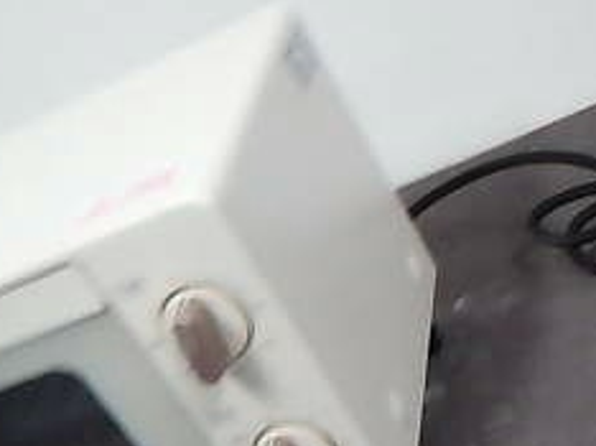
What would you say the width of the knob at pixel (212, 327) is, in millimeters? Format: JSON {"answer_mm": 36}
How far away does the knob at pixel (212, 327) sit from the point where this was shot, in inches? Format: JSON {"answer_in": 17.5}
